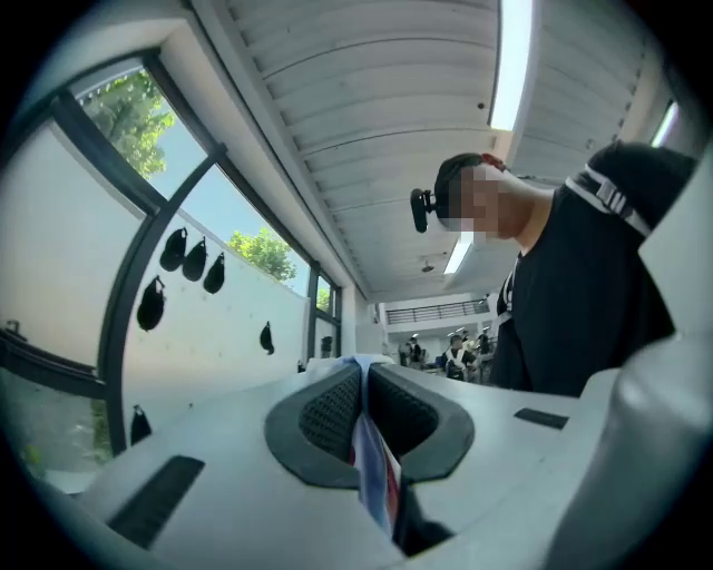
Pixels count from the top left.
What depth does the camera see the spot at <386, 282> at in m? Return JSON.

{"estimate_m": 3.78}

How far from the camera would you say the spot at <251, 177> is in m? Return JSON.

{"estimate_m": 1.10}

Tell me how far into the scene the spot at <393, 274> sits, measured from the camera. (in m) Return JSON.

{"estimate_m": 3.41}

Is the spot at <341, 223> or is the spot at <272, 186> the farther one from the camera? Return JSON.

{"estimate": "spot at <341, 223>"}

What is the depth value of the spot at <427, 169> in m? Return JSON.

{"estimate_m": 1.39}

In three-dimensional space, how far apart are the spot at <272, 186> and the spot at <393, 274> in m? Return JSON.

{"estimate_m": 2.70}

